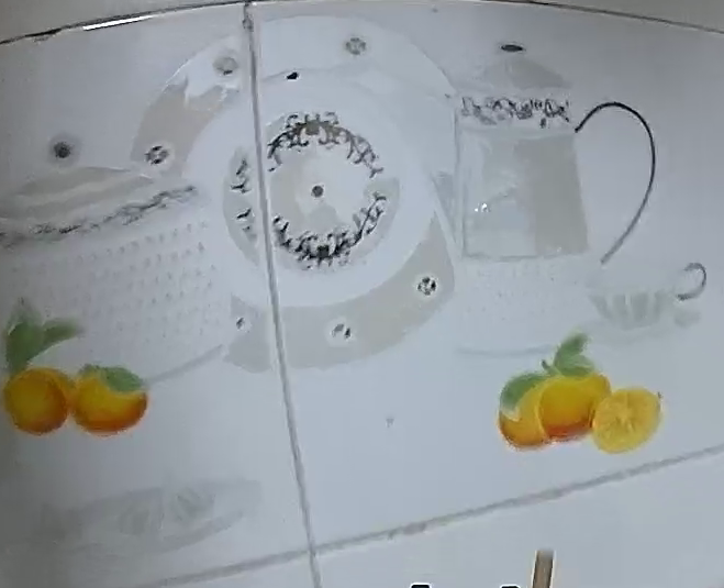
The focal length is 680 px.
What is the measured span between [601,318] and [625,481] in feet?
0.32

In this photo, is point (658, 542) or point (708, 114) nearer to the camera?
point (708, 114)

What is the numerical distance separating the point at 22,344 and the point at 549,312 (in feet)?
0.80

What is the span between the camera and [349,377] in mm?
300

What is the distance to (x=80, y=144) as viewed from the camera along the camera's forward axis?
260 mm

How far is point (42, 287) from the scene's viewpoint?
0.26 metres

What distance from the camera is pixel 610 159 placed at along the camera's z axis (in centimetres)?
31.8

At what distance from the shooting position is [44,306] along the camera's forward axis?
26.3 centimetres

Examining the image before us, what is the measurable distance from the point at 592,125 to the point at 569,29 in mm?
51

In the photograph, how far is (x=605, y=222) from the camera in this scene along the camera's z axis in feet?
1.06

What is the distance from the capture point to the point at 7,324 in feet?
0.85

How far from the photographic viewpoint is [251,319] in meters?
0.29

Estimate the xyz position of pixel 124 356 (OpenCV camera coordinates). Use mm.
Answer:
(-101, 23, 274)

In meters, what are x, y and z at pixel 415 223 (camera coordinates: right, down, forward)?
(0.023, -0.031, 0.299)

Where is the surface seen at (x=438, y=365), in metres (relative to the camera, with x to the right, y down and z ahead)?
(0.035, 0.033, 0.310)

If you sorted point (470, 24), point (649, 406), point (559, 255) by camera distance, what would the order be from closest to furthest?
point (470, 24)
point (559, 255)
point (649, 406)

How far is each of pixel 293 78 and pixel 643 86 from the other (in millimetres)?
175

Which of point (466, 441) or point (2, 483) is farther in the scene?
point (466, 441)

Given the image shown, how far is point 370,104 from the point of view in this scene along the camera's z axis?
0.29 m

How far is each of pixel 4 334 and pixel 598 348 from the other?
0.28 m

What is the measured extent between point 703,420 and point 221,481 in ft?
0.89

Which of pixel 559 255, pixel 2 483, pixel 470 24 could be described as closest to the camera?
pixel 2 483
